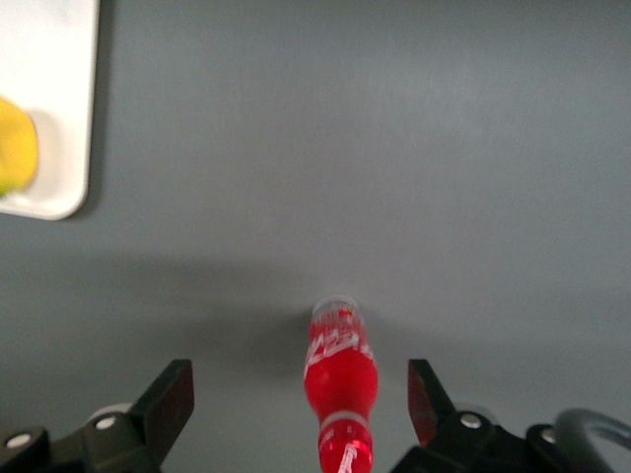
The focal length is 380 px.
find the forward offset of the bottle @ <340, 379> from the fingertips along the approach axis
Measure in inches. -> 2.7 inches
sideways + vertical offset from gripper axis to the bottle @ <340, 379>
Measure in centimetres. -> Right: 2.2 centimetres and down: 4.2 centimetres
